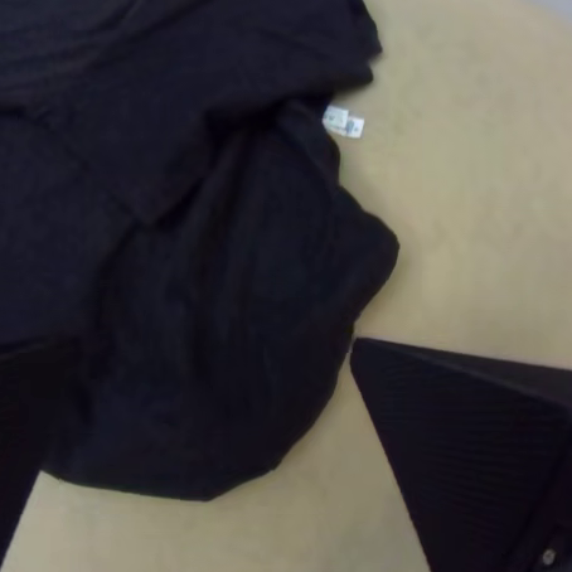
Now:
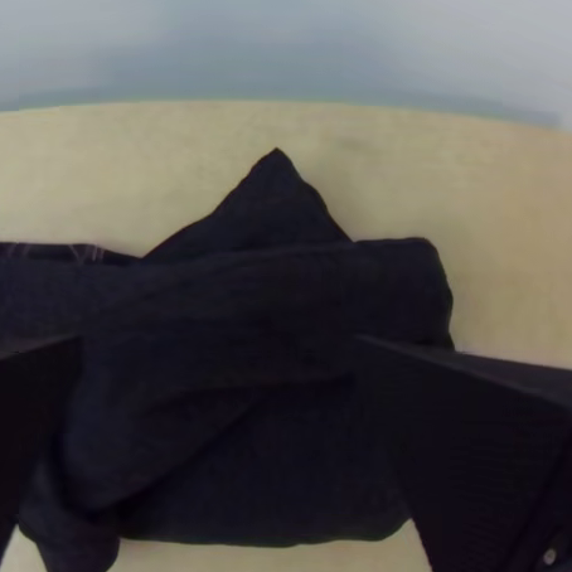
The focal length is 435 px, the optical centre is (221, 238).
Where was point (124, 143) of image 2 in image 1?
out of view
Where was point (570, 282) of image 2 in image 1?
[528, 77]
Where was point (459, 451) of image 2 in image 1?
on the gripper
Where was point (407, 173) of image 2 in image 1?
out of view
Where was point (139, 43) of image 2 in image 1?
out of view
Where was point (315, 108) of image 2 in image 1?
out of view
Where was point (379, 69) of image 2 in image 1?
out of view
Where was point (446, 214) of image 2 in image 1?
[422, 2]
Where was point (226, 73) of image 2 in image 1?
out of view
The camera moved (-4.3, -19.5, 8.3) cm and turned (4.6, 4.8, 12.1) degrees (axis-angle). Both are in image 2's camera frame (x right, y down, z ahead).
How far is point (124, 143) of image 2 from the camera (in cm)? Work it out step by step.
Same point in image 1: out of view, so can't triangulate
Estimated depth ≈ 27.8 cm
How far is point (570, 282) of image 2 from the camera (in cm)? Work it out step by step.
Same point in image 1: (528, 77)
Lens distortion: too large to triangulate
Estimated depth ≈ 23.3 cm
